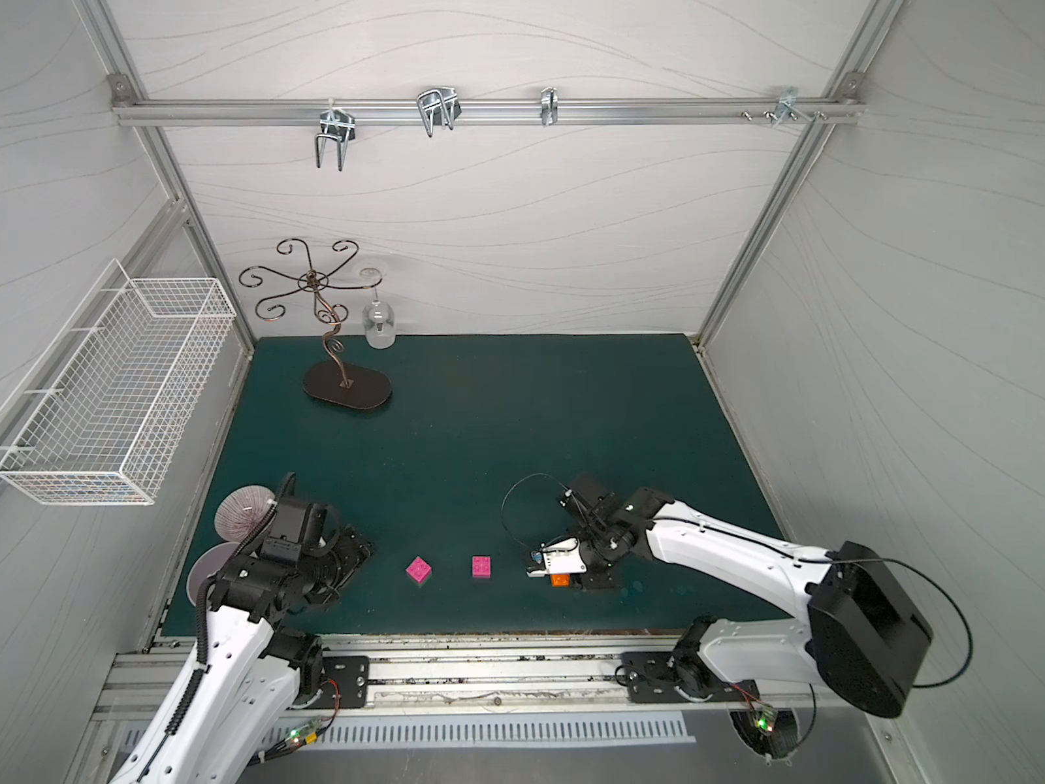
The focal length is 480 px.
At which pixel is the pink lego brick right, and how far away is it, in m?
(481, 566), 0.851 m
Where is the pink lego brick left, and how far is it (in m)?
(419, 570), 0.828 m
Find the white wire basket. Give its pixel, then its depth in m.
(101, 417), 0.692 m
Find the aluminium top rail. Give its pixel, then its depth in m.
(125, 112), 0.788 m
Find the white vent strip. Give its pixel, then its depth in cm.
(331, 732), 71.2 cm
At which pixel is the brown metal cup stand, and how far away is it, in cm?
(336, 383), 111.6 cm
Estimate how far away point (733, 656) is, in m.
0.596
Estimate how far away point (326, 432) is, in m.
1.094
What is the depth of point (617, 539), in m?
0.613
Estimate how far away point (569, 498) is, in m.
0.702
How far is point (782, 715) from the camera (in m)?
0.723
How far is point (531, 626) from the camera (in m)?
0.806
